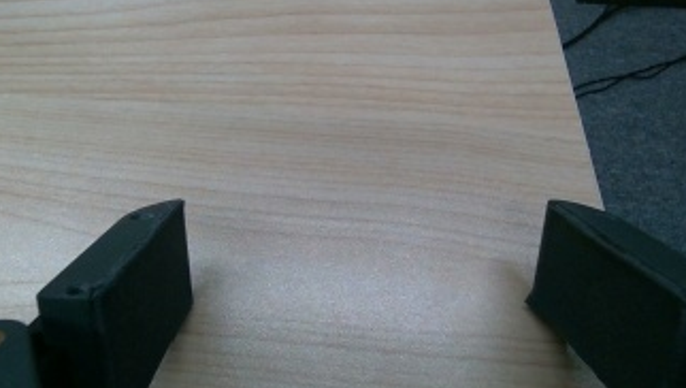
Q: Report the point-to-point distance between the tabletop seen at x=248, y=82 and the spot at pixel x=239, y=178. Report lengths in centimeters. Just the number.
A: 3.3
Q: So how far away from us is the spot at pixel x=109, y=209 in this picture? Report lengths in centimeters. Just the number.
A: 11.1
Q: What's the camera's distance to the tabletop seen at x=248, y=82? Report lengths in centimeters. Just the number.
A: 13.5
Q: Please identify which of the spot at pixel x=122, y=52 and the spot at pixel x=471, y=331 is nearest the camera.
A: spot at pixel x=471, y=331
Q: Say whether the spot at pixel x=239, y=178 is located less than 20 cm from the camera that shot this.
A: Yes.
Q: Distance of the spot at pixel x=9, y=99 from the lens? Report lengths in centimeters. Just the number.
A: 12.9
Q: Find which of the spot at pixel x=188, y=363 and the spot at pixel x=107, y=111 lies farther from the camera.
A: spot at pixel x=107, y=111
